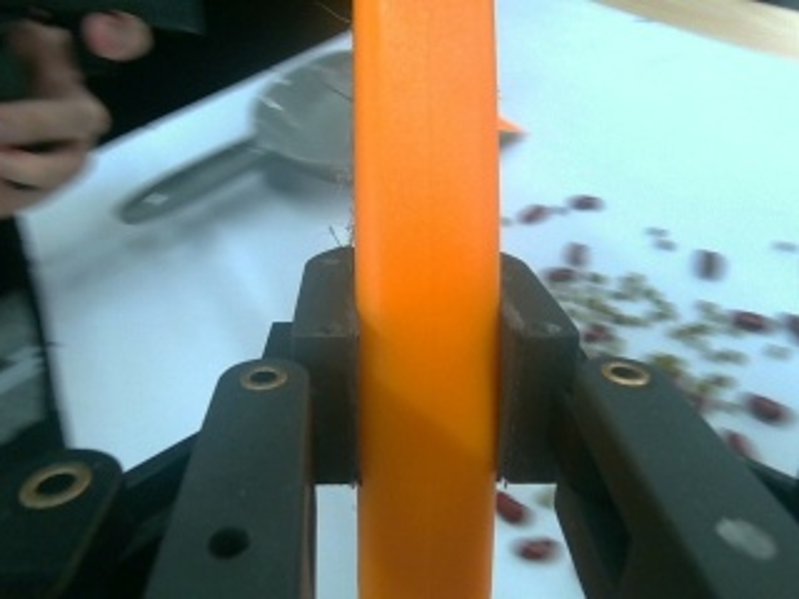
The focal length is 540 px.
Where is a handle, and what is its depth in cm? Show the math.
Pixel: (210, 170)
Edges: (121, 218), (261, 148)
Apparent span = sqrt((261 - 121)^2 + (218 - 148)^2) = 157 px
Actual span ≈ 11.7 cm
Depth = focal length * actual span / apparent span = 540 * 11.7 / 157 = 40.2 cm
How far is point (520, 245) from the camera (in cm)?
30.0
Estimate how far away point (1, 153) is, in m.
0.25
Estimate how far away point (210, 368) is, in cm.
28.9
